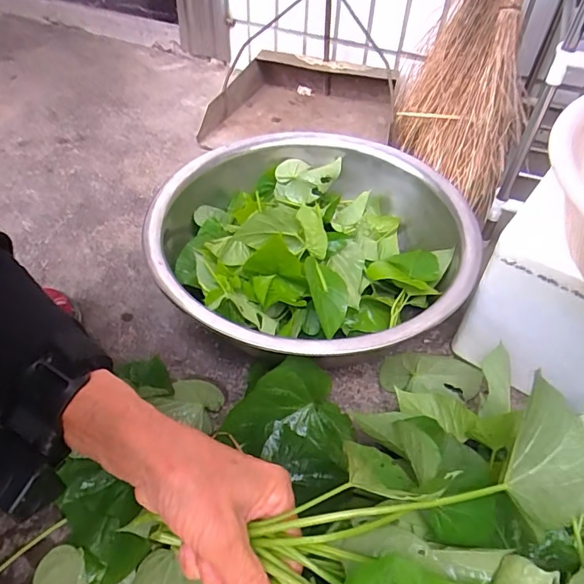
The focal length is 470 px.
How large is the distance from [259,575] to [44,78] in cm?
110.2

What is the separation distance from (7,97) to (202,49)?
1.414 feet

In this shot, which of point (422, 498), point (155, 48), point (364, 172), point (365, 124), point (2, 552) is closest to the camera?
point (422, 498)

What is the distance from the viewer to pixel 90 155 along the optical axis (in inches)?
32.59

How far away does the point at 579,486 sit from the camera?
0.259m

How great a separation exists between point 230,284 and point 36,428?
0.286 m

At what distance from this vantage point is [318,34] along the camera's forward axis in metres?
0.978

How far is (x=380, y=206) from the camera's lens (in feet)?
2.281

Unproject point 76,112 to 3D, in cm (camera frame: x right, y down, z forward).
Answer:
(-41.9, -34.8, 91.3)

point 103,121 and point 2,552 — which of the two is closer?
point 2,552

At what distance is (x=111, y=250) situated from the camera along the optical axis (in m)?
0.672

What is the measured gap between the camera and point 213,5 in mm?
1033

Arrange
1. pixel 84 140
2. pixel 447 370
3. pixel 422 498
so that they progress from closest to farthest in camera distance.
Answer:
pixel 422 498, pixel 447 370, pixel 84 140

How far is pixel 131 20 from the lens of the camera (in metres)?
1.109

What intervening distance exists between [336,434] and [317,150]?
0.421 meters

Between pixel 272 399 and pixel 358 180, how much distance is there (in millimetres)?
389

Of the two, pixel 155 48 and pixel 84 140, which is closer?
pixel 84 140

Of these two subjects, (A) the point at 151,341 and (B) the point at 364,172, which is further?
(B) the point at 364,172

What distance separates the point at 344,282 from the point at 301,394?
13.7 cm

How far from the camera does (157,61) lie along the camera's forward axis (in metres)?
1.075

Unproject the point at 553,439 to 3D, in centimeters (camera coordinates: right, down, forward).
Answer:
(15.7, 8.9, 28.2)

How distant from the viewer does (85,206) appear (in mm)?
736

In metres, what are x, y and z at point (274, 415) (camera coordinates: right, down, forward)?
(-0.018, 0.125, 0.479)
